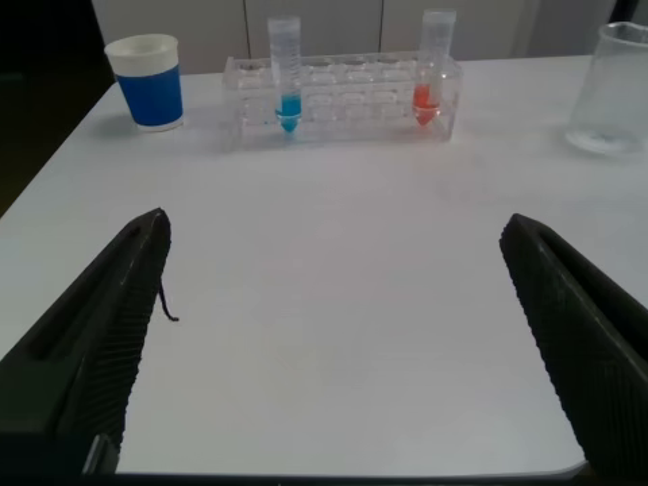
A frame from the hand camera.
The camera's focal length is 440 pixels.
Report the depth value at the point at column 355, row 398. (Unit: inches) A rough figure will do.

Looks like 10 inches.

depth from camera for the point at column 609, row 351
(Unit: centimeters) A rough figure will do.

8 centimeters, roughly.

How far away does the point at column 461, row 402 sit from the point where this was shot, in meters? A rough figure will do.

The depth is 0.24 meters.

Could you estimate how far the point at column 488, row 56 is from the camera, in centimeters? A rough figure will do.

Looks like 116 centimeters.

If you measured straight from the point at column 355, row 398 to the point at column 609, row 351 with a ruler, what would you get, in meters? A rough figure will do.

Approximately 0.18 meters.

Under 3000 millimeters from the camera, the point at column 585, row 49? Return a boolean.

true

